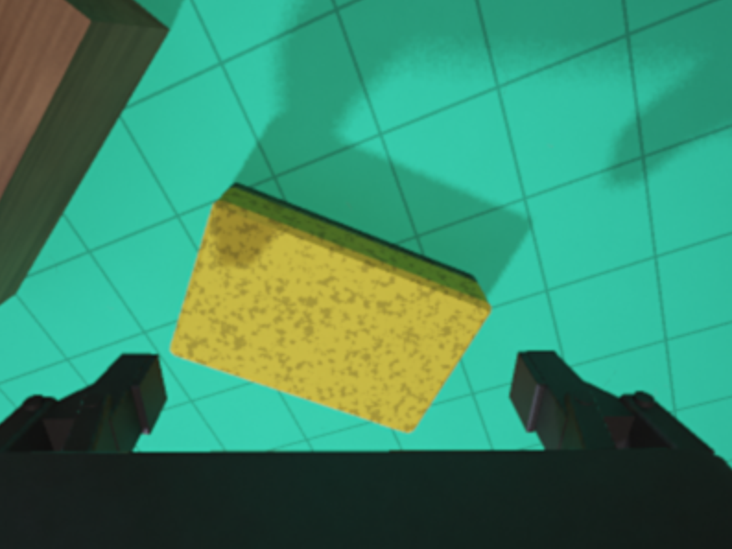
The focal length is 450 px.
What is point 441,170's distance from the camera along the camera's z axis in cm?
16.9

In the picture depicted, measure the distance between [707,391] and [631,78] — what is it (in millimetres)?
150

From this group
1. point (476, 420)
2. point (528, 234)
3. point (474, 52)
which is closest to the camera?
point (474, 52)

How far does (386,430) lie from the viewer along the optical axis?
0.744 feet

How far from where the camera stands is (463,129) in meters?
0.163

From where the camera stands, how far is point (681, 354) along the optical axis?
0.210 m

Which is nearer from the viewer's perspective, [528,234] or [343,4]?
[343,4]

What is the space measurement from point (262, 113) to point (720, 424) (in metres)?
0.251

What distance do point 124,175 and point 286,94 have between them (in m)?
0.070

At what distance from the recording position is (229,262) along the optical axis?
0.510 ft

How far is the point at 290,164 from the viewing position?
6.56 inches

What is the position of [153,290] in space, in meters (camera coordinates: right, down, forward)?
(-0.091, 0.006, 0.188)

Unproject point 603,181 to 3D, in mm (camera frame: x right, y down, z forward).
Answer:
(87, -35, 173)

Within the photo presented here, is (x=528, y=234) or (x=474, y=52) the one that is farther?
(x=528, y=234)

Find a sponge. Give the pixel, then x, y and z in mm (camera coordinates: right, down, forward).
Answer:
(325, 310), at (-15, 13, 165)

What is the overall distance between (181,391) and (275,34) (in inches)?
6.38

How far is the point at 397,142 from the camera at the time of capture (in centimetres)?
16.4

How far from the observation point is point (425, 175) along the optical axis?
170mm
